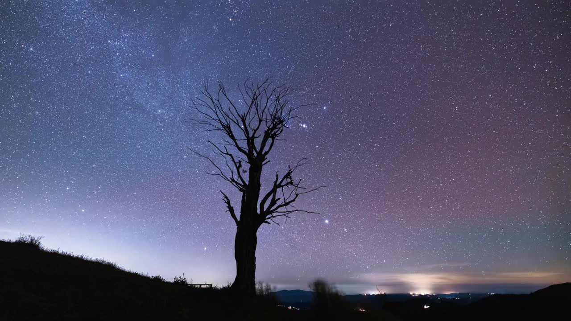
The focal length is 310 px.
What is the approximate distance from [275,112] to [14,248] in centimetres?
1351

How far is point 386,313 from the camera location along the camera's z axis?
11461 mm

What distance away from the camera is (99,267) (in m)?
14.2

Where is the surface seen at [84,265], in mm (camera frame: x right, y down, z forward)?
(-8812, 4587, 13672)

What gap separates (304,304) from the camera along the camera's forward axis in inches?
503

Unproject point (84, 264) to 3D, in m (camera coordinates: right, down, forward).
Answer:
(-8.98, 4.65, 13.97)

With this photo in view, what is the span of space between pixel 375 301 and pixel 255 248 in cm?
614

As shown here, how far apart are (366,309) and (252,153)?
8.46 meters

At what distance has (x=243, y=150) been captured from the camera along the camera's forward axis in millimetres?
15547

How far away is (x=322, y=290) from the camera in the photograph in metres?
11.7

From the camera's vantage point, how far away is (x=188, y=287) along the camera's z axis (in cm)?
1382

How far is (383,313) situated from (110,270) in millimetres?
11900

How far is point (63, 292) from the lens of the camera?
8.86 m

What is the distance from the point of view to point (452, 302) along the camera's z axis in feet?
74.2

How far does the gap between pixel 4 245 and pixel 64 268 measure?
15.5 ft

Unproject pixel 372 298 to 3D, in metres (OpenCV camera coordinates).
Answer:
(3.58, 5.72, 12.88)

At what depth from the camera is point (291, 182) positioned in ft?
51.7
